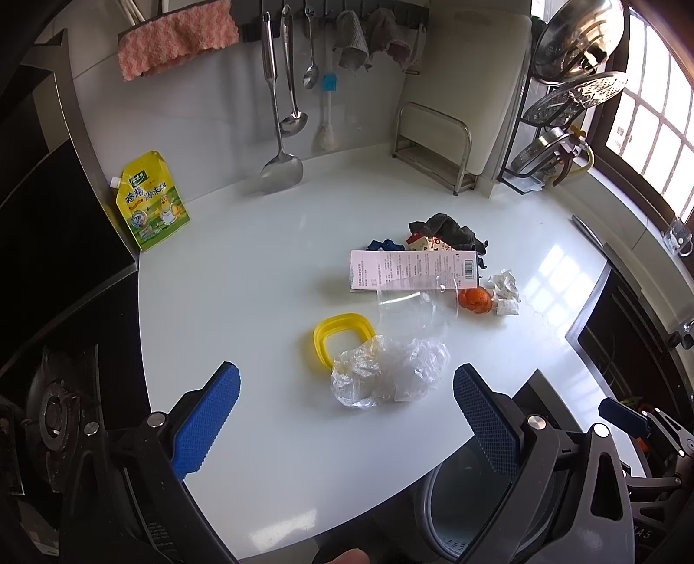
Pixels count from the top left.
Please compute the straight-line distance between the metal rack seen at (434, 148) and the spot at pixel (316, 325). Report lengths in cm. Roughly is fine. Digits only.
48
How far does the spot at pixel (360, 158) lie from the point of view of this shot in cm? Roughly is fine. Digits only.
61
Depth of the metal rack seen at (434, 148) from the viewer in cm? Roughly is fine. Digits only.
52
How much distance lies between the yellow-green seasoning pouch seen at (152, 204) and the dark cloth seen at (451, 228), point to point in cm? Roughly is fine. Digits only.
54
